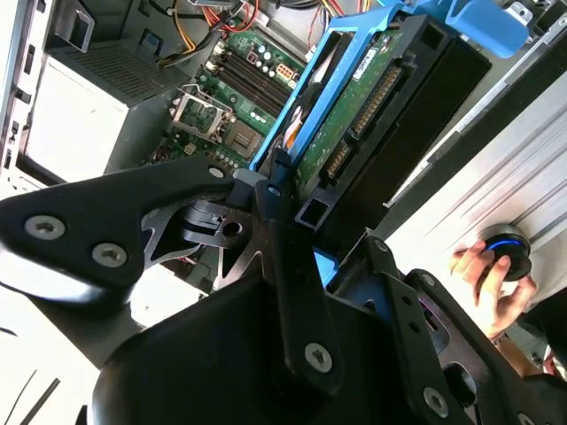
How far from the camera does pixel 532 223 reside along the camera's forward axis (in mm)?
474

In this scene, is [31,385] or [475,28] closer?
[475,28]

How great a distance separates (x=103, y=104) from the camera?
1.030ft

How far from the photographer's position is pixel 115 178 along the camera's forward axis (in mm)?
88

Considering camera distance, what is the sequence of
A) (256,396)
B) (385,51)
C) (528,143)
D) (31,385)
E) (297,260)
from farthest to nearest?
(31,385), (528,143), (385,51), (297,260), (256,396)

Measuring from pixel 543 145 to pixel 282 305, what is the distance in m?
0.48

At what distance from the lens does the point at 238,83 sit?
1.382ft

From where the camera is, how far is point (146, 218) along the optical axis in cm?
8.6

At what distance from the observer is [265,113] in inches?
17.35

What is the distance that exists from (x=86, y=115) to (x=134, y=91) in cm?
4.9

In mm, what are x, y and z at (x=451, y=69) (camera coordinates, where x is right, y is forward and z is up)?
(49, 101, 41)

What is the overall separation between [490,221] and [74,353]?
0.53m

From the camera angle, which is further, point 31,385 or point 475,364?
point 31,385

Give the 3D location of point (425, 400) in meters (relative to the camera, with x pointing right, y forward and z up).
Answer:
(0.028, 0.068, -0.037)

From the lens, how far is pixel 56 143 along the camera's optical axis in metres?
0.34

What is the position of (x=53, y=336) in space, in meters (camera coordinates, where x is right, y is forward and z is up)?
(-0.043, 0.064, -0.023)

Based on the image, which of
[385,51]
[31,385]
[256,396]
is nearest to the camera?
[256,396]

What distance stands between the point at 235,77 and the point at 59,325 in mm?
398

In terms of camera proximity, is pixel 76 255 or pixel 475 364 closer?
pixel 76 255

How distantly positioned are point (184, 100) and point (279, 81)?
0.12m

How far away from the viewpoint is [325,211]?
0.12 m

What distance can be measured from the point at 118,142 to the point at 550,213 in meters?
0.54

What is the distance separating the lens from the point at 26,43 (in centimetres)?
28.7
